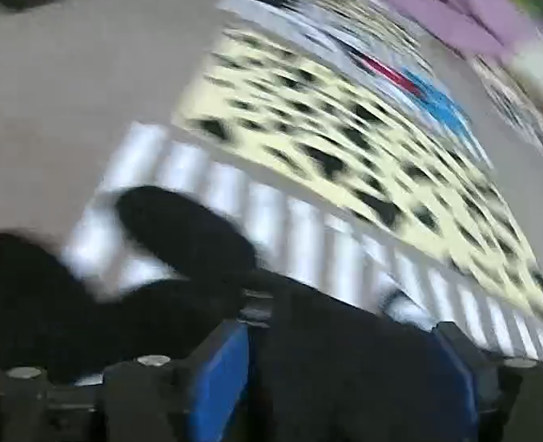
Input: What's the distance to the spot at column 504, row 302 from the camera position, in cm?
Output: about 37.5 cm
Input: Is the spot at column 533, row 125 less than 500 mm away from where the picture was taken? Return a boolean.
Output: false
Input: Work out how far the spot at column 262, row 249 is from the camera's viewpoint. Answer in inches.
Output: about 11.2 in
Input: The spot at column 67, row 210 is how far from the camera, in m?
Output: about 0.236 m
